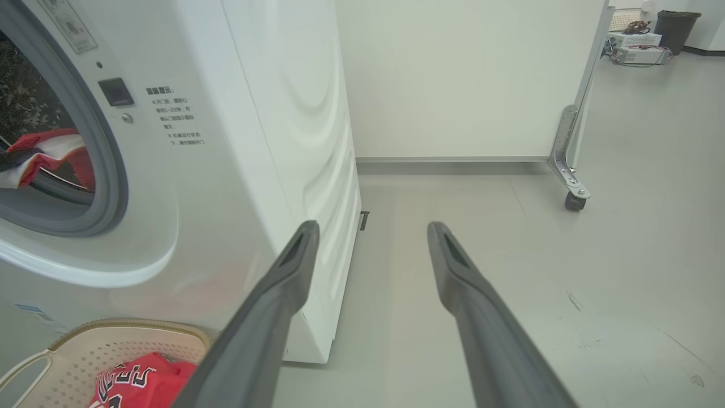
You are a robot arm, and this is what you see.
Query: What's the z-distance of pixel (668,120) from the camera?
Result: 45.4 inches
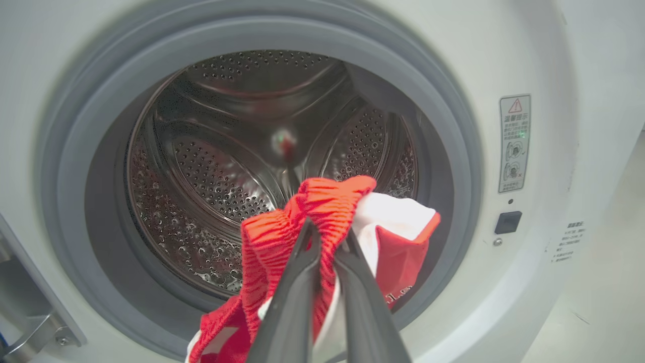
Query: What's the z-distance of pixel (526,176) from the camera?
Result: 7.8 inches
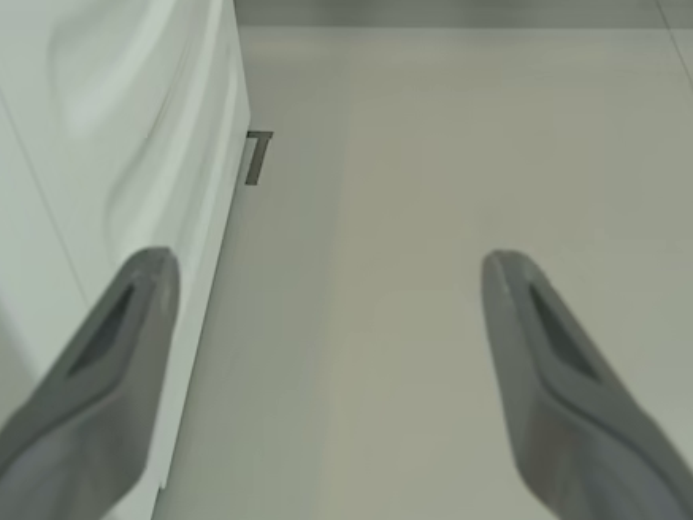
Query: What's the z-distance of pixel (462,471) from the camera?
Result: 21.4 inches
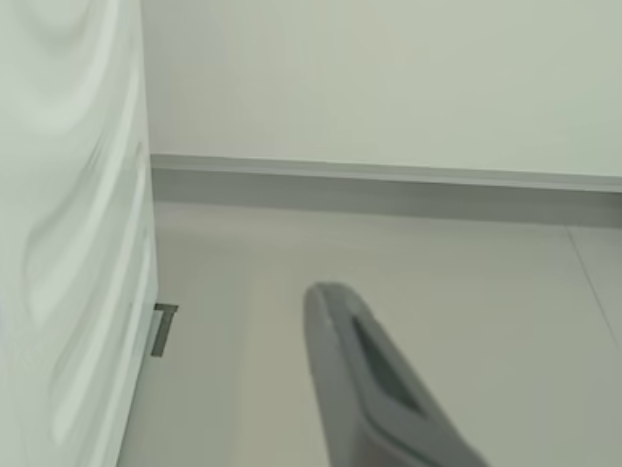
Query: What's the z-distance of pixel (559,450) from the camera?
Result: 29.5 inches
